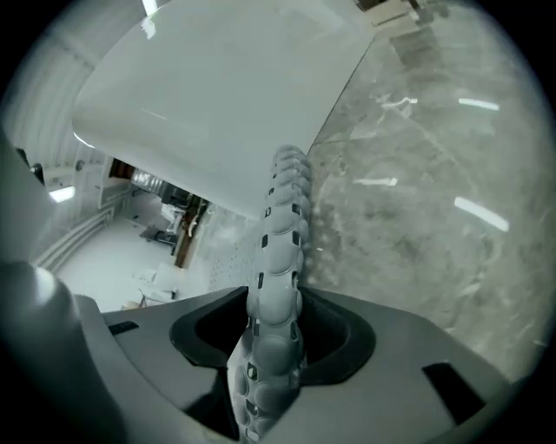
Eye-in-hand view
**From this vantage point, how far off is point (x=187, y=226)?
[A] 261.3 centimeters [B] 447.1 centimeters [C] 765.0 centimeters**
A

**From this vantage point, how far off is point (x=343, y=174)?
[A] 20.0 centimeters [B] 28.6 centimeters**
A

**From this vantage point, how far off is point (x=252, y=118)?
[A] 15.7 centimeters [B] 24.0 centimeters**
B

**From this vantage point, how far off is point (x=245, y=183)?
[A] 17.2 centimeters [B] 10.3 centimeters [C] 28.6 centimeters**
C

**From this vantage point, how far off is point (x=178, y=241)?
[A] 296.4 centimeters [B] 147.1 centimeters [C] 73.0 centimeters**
A

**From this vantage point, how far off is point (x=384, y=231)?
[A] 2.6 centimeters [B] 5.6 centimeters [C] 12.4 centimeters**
C

